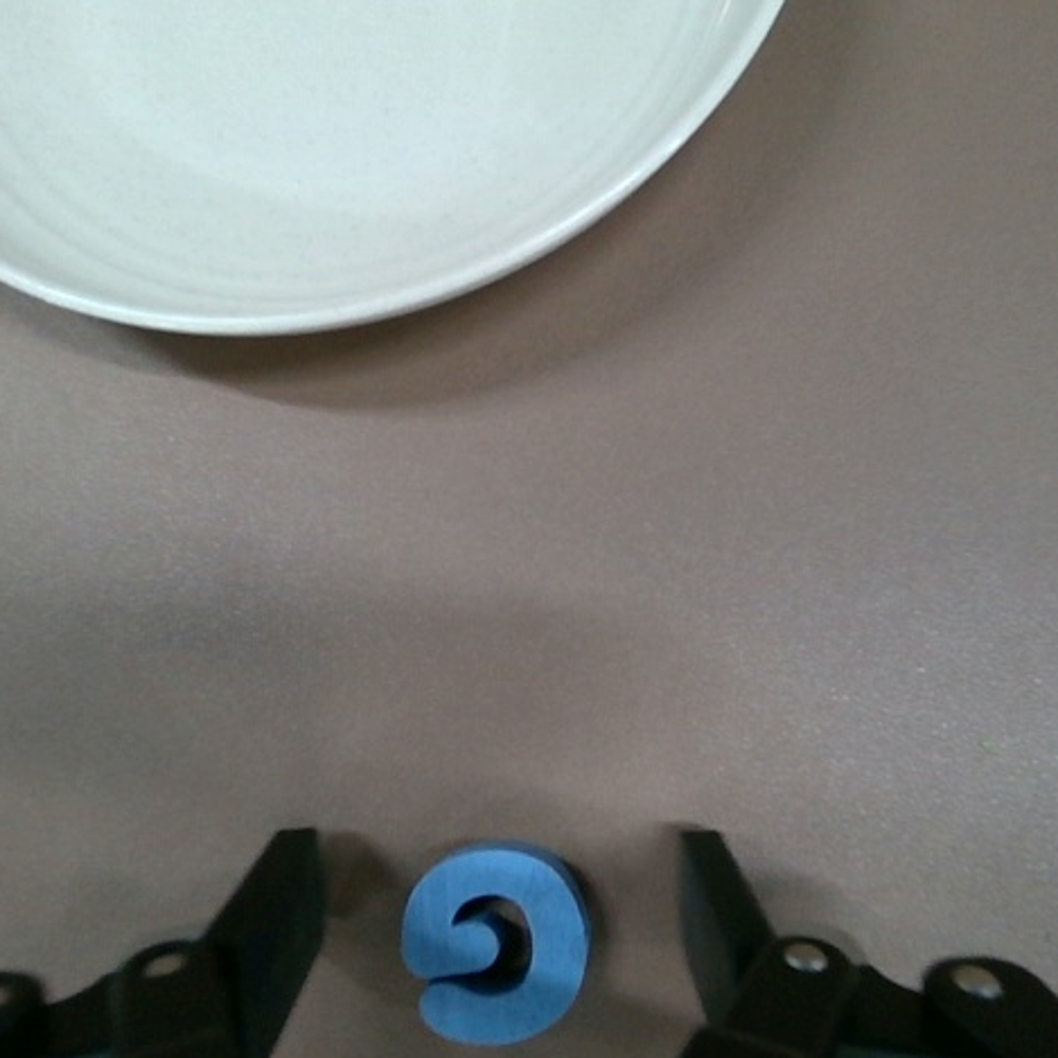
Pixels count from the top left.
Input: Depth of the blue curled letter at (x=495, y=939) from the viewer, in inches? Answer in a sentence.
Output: The camera is separated from the blue curled letter at (x=495, y=939) by 5.8 in.
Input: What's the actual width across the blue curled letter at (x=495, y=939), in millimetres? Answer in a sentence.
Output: In reality, the blue curled letter at (x=495, y=939) is 32 mm wide.
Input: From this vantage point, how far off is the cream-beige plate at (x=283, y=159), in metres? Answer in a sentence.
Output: The cream-beige plate at (x=283, y=159) lies at roughly 0.180 m from the camera.
